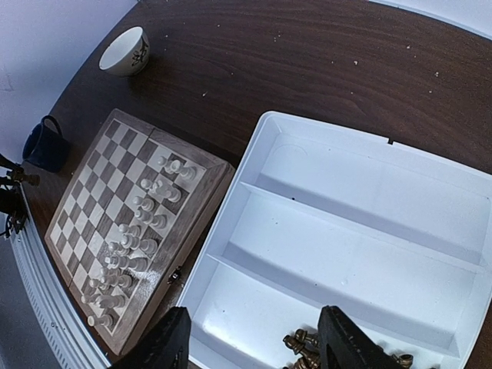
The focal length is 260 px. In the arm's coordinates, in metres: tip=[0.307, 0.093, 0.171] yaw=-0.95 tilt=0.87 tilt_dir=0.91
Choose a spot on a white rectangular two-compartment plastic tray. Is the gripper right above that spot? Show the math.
White rectangular two-compartment plastic tray: at (321, 217)
Where the gripper would land: (307, 301)
Offset right in the picture ≈ 0.019 m
Offset up in the picture ≈ 0.080 m
Picture right, in the arm's axes = (cos(yaw), sin(yaw)) = (cos(-0.95), sin(-0.95)) = (0.582, -0.813)
Picture up, in the arm's axes = (-sin(yaw), cos(yaw)) = (0.813, 0.582)
Move = offset right × picture right + offset up × picture up = 0.019 × (0.582, -0.813) + 0.080 × (0.813, 0.582) = (0.076, 0.031) m
Target = tip + move = (0.307, 0.093) + (0.076, 0.031) = (0.383, 0.124) m
Length of the move = √(0.076² + 0.031²) = 0.082 m
Lined up (within 0.02 m)? 0.082 ≥ 0.02, so no
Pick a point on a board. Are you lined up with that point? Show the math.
Board: at (124, 154)
Where the gripper would land: (307, 301)
Offset right in the picture ≈ -0.248 m
Offset up in the picture ≈ 0.198 m
Picture right, in the arm's axes = (cos(yaw), sin(yaw)) = (cos(-0.95), sin(-0.95)) = (0.582, -0.813)
Picture up, in the arm's axes = (-sin(yaw), cos(yaw)) = (0.813, 0.582)
Move = offset right × picture right + offset up × picture up = -0.248 × (0.582, -0.813) + 0.198 × (0.813, 0.582) = (0.017, 0.317) m
Target = tip + move = (0.307, 0.093) + (0.017, 0.317) = (0.324, 0.410) m
Length of the move = √(0.017² + 0.317²) = 0.317 m
Lined up (within 0.02 m)? 0.317 ≥ 0.02, so no
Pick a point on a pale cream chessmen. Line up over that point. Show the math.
Pale cream chessmen: at (104, 320)
Where the gripper would land: (307, 301)
Offset right in the picture ≈ -0.246 m
Offset up in the picture ≈ -0.039 m
Picture right, in the arm's axes = (cos(yaw), sin(yaw)) = (cos(-0.95), sin(-0.95)) = (0.582, -0.813)
Picture up, in the arm's axes = (-sin(yaw), cos(yaw)) = (0.813, 0.582)
Move = offset right × picture right + offset up × picture up = -0.246 × (0.582, -0.813) + (-0.039) × (0.813, 0.582) = (-0.175, 0.177) m
Target = tip + move = (0.307, 0.093) + (-0.175, 0.177) = (0.132, 0.270) m
Length of the move = √((-0.175)² + 0.177²) = 0.249 m
Lined up to begin with (within 0.02 m)? 0.249 ≥ 0.02, so no
